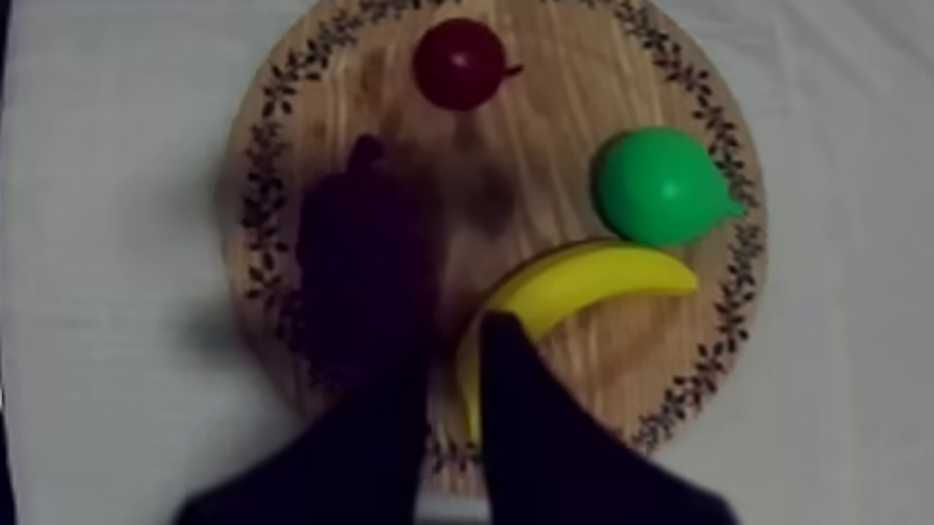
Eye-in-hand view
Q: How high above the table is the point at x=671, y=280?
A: 2.8 centimetres
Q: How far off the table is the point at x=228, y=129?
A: 0.0 centimetres
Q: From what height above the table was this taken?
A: 38.0 centimetres
